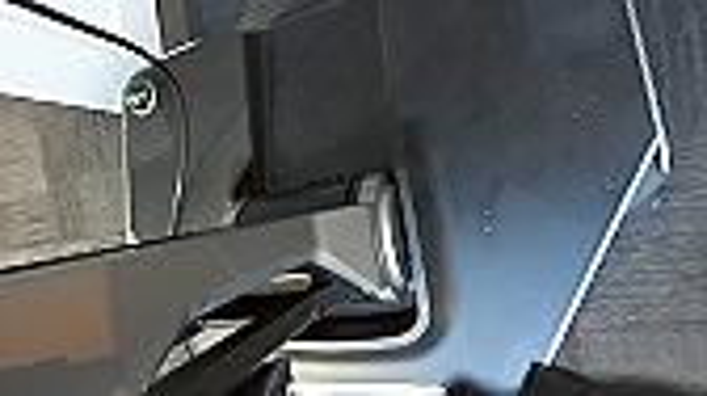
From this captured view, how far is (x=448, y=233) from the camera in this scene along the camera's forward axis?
38.2 centimetres

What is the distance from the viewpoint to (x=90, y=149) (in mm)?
990

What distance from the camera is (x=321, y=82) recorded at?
0.484 metres

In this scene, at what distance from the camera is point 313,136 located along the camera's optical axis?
0.474 meters

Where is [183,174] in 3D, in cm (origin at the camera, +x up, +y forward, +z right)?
(3.7, 51.5, -22.5)

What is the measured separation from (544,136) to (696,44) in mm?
409

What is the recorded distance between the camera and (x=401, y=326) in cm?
39.1

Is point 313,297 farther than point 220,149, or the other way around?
point 220,149

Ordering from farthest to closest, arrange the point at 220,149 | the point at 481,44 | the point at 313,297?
the point at 220,149 → the point at 481,44 → the point at 313,297

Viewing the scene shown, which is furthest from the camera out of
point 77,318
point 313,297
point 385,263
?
point 385,263

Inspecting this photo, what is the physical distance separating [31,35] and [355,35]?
1030 millimetres

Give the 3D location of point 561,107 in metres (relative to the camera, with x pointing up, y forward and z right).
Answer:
(0.090, 0.351, 0.210)

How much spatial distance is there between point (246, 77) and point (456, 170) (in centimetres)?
30.1

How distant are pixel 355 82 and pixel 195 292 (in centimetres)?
38.0

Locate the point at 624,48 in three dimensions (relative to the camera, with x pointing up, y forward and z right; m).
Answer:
(0.141, 0.336, 0.259)

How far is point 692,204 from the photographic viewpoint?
1.819 ft

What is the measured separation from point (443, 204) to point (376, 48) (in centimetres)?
21.9

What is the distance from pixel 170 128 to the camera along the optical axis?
1.735 ft

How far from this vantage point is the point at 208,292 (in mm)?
147

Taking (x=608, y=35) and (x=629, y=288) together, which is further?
(x=629, y=288)

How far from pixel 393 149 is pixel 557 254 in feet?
0.654

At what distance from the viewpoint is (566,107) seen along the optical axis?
35.0 centimetres
